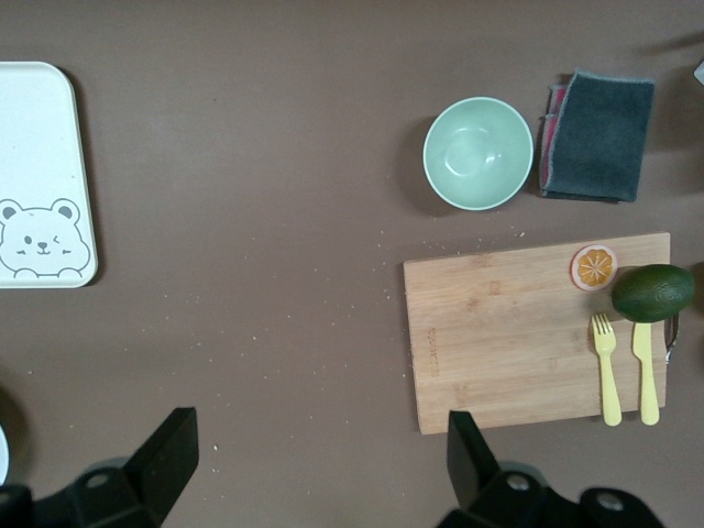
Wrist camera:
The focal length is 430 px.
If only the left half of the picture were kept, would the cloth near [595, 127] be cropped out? yes
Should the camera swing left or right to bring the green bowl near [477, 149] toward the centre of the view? right
